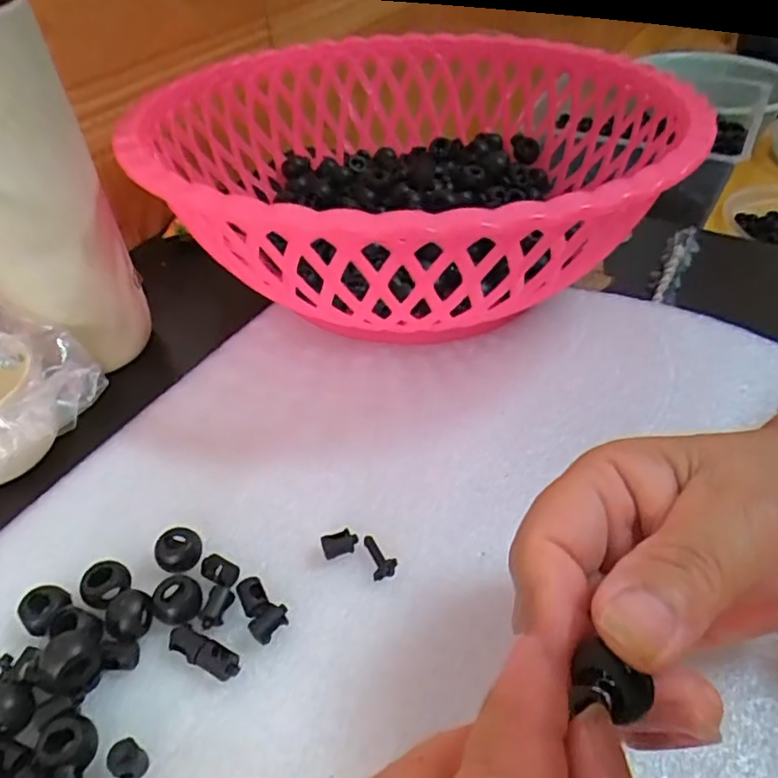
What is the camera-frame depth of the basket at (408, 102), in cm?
38.2
